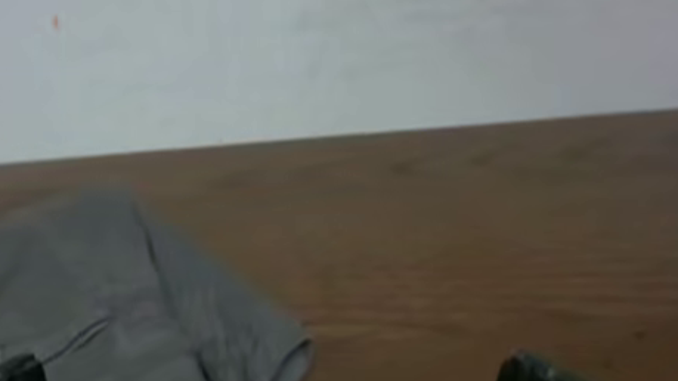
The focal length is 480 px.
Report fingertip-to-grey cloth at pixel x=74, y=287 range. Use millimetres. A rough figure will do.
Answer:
230 millimeters
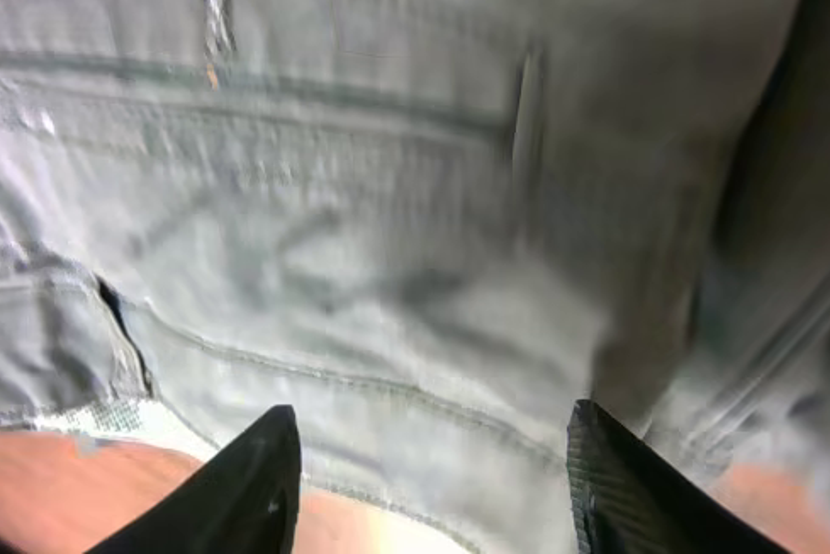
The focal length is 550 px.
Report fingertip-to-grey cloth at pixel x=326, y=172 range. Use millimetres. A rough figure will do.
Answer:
78 millimeters
